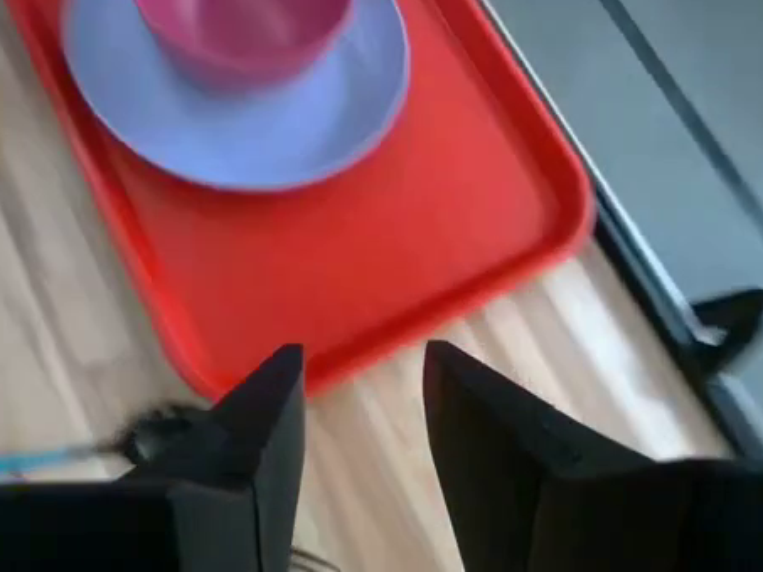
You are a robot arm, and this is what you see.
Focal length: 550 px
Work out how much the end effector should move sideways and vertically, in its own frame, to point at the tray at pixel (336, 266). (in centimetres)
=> Shift 0.9 centimetres right and 8.1 centimetres down.
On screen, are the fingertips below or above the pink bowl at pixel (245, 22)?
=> The fingertips appear below the pink bowl at pixel (245, 22) in the picture.
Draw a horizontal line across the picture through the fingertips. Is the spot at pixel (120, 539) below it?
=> Yes.
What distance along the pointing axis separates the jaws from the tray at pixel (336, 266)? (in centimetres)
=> Approximately 27.8 centimetres.
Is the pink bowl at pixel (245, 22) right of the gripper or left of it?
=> It's left for the pink bowl at pixel (245, 22).
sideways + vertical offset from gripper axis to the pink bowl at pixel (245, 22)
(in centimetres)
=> Shift 5.9 centimetres left and 8.7 centimetres up.
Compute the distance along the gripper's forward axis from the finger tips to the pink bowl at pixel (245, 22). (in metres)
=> Something like 0.356 metres.
